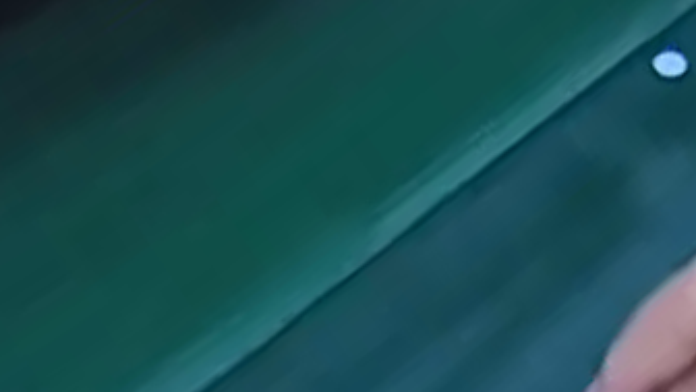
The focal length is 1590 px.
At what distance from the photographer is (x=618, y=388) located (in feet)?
1.17

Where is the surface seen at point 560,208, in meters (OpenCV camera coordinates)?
(0.061, 0.004, 0.458)

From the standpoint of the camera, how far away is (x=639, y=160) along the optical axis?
469 mm

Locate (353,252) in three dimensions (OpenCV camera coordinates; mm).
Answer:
(2, 16, 456)

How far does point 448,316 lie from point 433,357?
0.045 ft

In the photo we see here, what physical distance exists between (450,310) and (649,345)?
0.299 feet

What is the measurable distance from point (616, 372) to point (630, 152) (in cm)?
12.7

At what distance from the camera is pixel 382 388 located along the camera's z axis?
0.41 meters

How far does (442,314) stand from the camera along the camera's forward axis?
43.0cm

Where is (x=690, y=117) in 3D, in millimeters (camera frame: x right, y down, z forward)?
(105, -24, 482)

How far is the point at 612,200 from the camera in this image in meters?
0.46

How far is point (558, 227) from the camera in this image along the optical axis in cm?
45.4

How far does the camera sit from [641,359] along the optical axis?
352 millimetres

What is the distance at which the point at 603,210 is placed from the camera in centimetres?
46.0

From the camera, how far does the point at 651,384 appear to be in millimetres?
353
